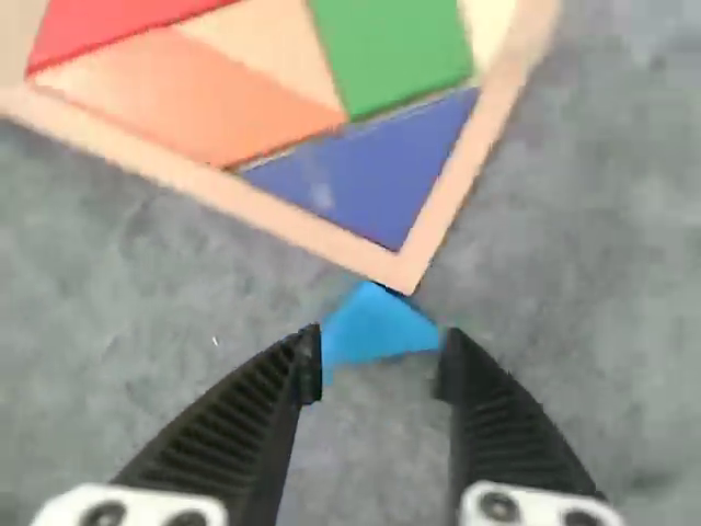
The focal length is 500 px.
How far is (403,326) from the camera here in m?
0.148

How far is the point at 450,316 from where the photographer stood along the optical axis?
0.159 meters

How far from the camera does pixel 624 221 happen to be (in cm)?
15.7

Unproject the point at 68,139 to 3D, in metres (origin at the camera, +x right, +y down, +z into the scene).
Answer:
(-0.069, -0.029, 0.126)

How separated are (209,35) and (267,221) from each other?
0.158 feet

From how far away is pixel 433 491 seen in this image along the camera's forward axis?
173mm

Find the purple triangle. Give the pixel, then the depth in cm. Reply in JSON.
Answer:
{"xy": [362, 176], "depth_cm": 13.6}

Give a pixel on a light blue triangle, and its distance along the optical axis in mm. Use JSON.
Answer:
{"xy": [378, 320], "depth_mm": 147}

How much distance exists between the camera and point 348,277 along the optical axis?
0.152m

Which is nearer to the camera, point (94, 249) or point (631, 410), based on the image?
point (94, 249)

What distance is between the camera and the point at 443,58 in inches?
5.14

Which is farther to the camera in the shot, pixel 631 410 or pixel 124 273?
pixel 631 410

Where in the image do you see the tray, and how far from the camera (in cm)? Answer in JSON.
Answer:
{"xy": [198, 181], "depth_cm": 13.2}

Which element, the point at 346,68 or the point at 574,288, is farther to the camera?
the point at 574,288

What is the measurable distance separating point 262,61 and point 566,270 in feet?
0.365

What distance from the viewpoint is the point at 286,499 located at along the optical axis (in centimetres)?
16.7

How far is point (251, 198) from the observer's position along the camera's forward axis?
5.30 inches

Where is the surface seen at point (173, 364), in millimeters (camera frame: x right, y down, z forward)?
(-52, 33, 152)

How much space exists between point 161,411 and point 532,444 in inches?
4.45

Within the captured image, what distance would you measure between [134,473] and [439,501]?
127mm
